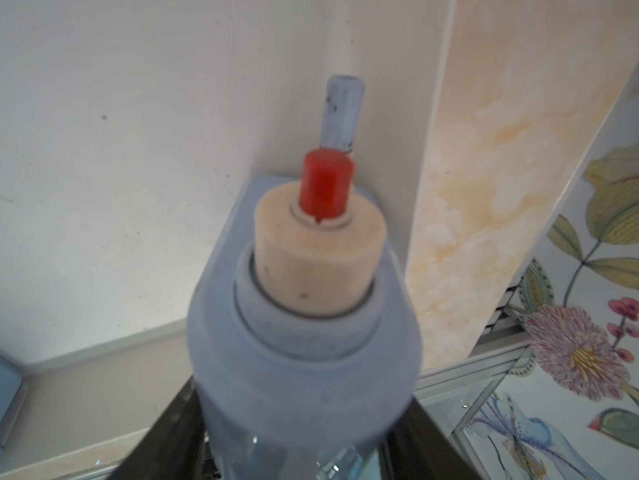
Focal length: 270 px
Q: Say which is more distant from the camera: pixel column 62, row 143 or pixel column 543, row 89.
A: pixel column 543, row 89
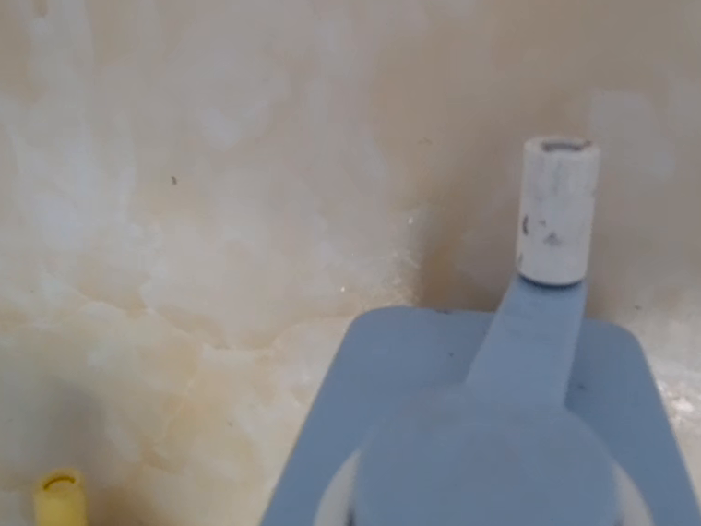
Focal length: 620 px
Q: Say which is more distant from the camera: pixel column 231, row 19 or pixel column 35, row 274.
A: pixel column 35, row 274
